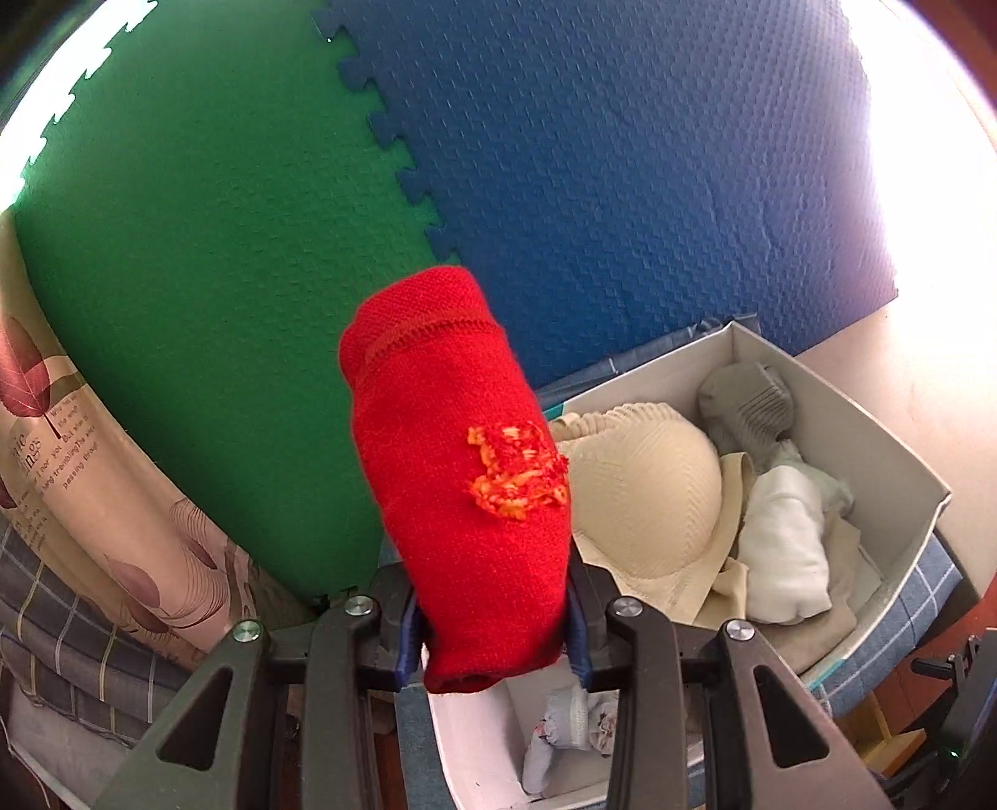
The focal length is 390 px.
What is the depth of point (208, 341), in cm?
37.6
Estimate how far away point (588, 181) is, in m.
0.364
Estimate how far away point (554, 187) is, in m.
0.364
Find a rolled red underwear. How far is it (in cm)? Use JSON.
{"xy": [461, 473], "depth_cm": 8.2}
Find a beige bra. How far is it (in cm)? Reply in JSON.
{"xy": [642, 493], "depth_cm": 20.7}
